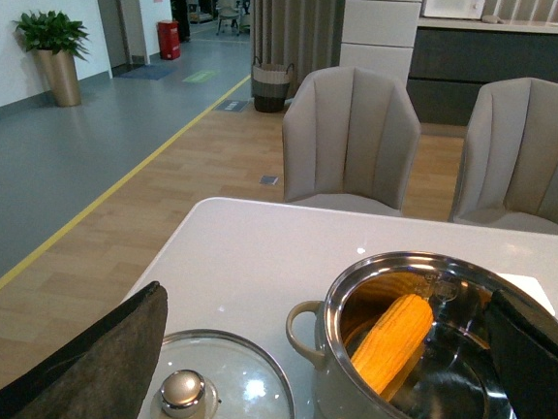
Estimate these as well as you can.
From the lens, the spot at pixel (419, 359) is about 0.432 m away.
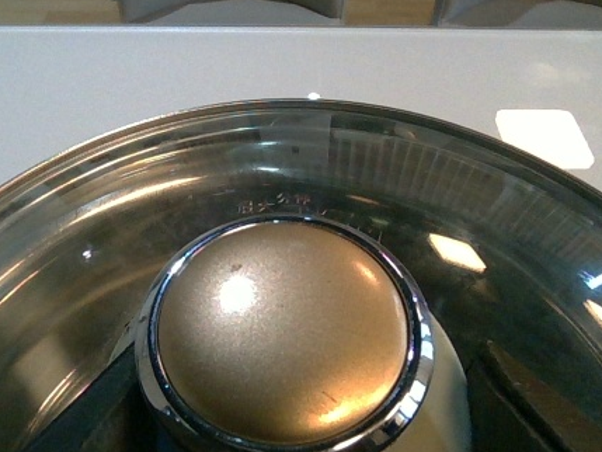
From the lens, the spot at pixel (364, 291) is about 0.086 m away.
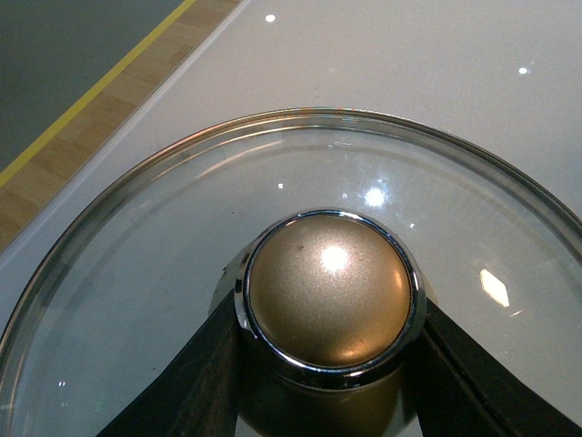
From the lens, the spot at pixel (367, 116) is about 0.200 m away.
